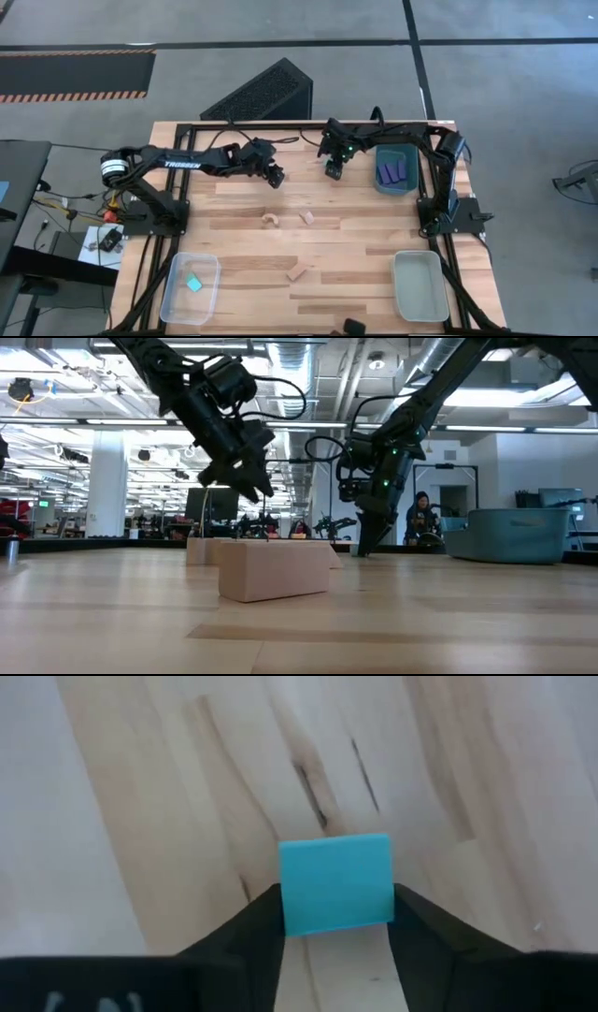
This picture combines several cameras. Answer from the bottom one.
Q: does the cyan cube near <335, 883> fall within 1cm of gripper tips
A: No
